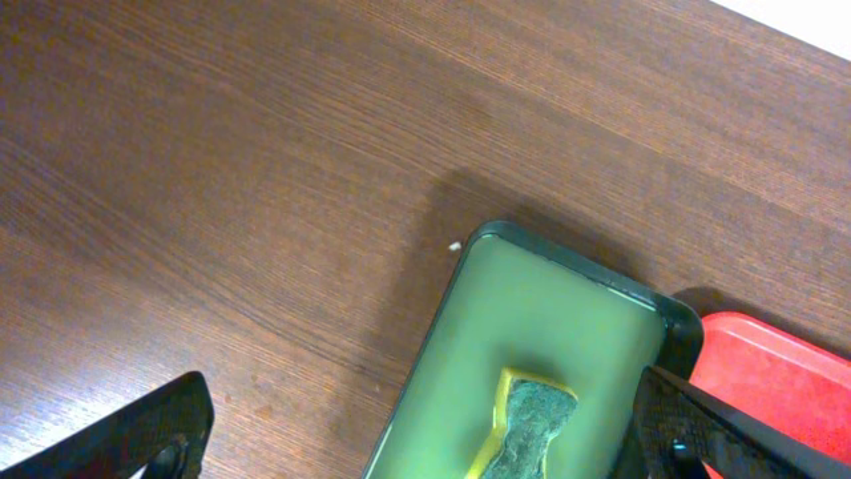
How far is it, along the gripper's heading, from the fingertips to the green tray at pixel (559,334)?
about 8.2 inches
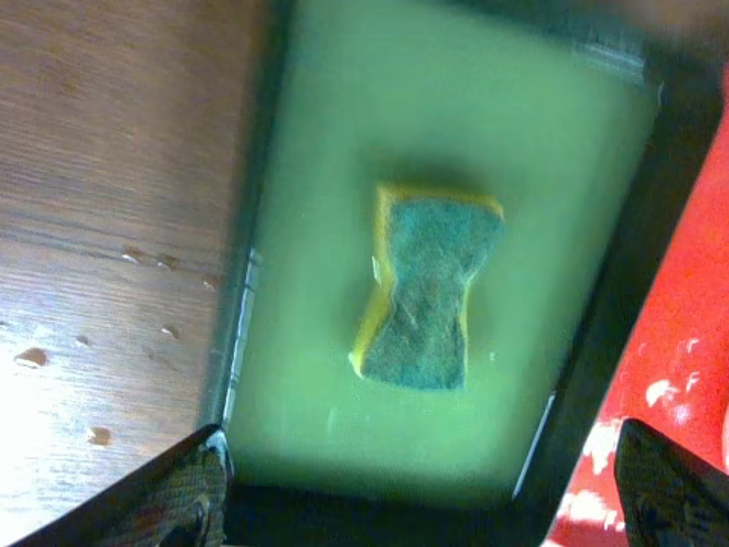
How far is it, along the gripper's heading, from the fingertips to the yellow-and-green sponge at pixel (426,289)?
about 5.0 inches
